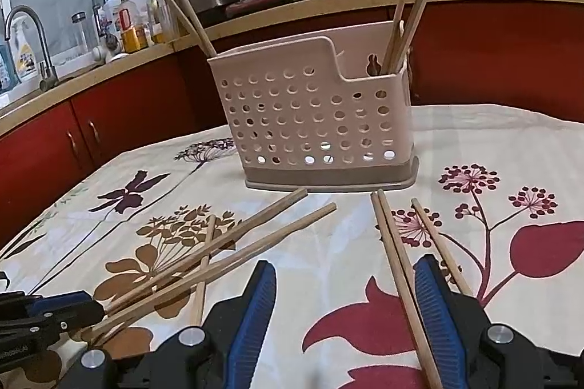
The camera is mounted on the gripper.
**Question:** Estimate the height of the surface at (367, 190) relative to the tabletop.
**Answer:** 0.000 m

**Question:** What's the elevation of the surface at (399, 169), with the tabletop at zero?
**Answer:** 0.018 m

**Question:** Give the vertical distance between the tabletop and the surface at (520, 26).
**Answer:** 0.107 m

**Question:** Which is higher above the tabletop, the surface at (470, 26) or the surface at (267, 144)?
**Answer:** the surface at (470, 26)

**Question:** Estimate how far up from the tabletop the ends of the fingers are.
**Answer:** 0.075 m

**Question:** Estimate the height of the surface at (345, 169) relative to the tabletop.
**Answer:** 0.022 m

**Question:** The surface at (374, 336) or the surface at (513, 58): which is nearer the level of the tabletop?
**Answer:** the surface at (374, 336)

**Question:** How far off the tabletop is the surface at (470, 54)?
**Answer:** 0.054 m

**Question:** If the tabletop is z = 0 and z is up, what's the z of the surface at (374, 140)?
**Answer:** 0.049 m

